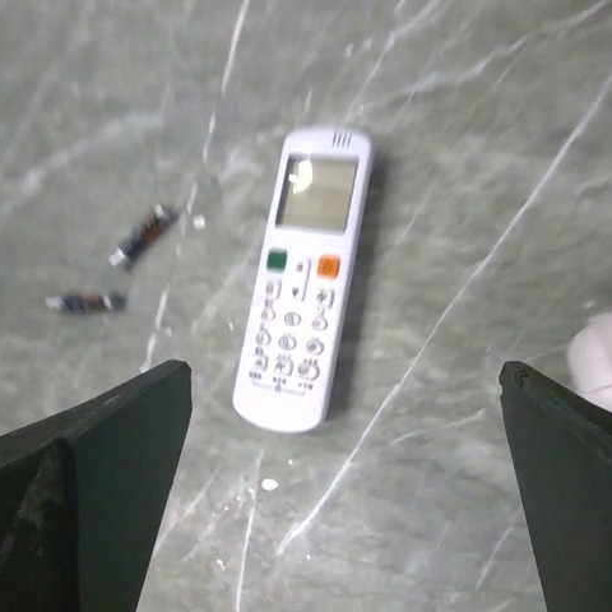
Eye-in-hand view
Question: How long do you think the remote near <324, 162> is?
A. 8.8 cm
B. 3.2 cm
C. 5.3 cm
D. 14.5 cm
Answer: D

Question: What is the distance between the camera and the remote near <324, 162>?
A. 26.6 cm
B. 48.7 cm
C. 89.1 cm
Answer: A

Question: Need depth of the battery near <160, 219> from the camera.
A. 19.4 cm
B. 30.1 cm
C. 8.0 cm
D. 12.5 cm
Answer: B

